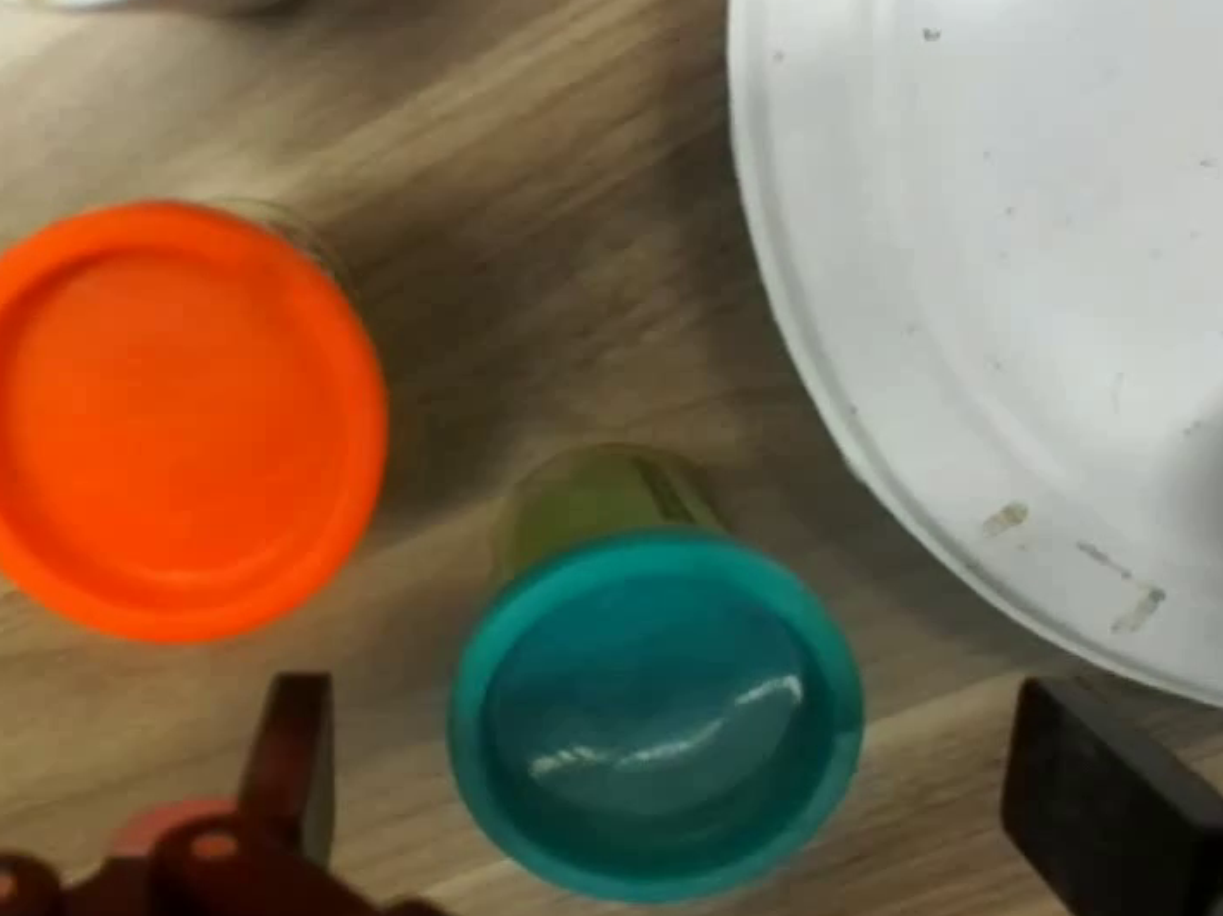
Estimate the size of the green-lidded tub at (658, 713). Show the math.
Actual size ≈ 5.0 cm
Opposite edges: (477, 623), (858, 762)
Apparent size = √((858 - 477)² + (762 - 623)²) = 406 px
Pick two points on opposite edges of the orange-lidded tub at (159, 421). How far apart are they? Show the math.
Actual size ≈ 5.1 cm
Opposite edges: (157, 202), (157, 642)
Apparent size = 642 - 202 = 440 px
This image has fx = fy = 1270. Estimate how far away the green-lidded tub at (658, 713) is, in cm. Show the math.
Distance from the camera = focal length · actual size / apparent size = 1270 · 5.0 / 406 = 15.6 cm
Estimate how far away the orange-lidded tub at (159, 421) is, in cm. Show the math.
Distance from the camera = focal length · actual size / apparent size = 1270 · 5.1 / 440 = 14.7 cm
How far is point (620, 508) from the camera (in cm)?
16.4
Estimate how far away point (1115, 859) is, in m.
0.135
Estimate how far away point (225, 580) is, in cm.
15.1
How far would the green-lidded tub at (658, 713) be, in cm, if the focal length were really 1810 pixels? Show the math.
Distance from the camera = focal length · actual size / apparent size = 1810 · 5.0 / 406 = 22.3 cm
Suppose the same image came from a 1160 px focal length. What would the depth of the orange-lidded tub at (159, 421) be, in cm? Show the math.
Distance from the camera = focal length · actual size / apparent size = 1160 · 5.1 / 440 = 13.4 cm
